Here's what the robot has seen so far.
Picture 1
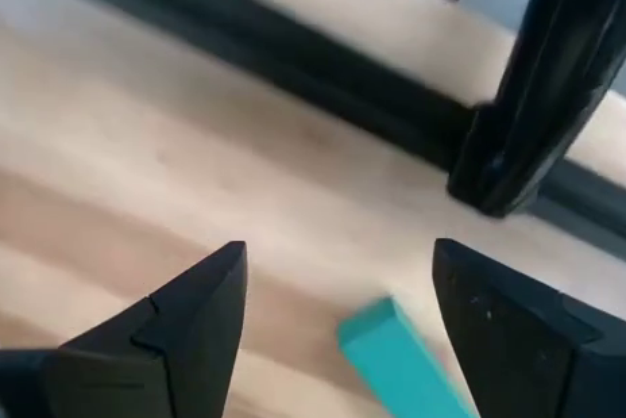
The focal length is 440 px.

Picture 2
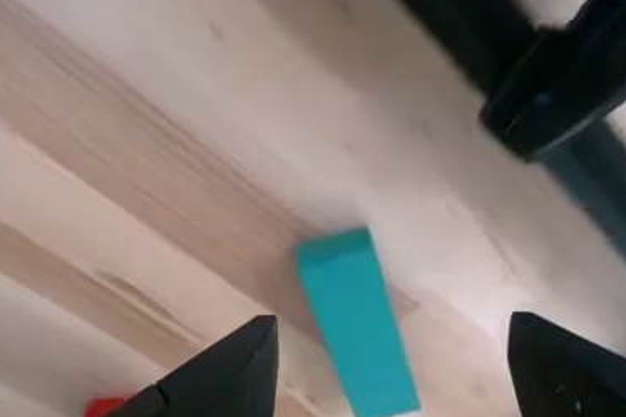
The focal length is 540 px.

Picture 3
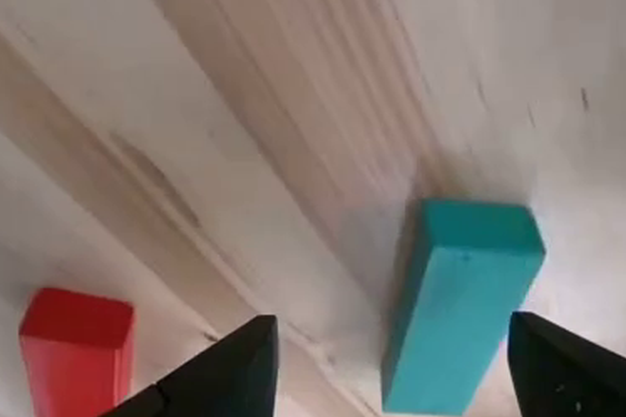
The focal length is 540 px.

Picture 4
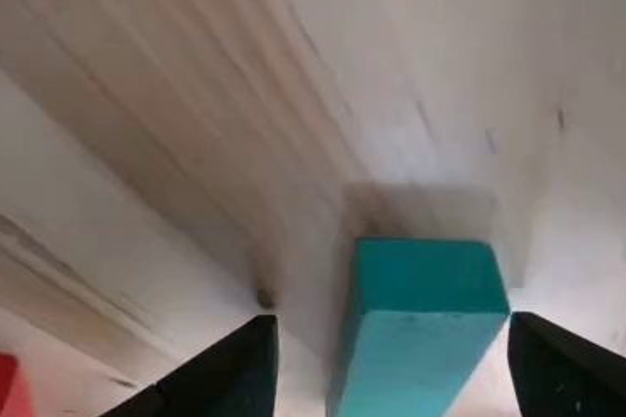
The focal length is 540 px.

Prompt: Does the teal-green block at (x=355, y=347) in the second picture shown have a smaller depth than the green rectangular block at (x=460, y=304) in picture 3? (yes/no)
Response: no

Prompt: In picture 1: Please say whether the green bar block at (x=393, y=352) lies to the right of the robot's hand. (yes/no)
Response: yes

